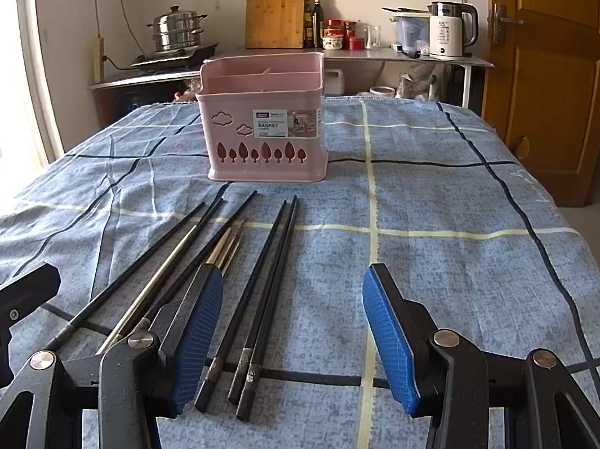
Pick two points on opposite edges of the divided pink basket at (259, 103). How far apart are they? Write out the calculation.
Real size ≈ 14.1 cm
Opposite edges: (202, 121), (321, 116)
Size in the image = √((321 − 202)² + (121 − 116)²) = 119 px
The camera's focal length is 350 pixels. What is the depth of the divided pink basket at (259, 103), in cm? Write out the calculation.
Depth = focal length × real size / size in the image = 350 × 14.1 / 119 = 41.5 cm
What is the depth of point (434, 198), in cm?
34.9
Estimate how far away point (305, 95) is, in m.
0.367
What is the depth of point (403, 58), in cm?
126.6
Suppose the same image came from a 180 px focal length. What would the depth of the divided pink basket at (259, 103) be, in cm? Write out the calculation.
Depth = focal length × real size / size in the image = 180 × 14.1 / 119 = 21.3 cm
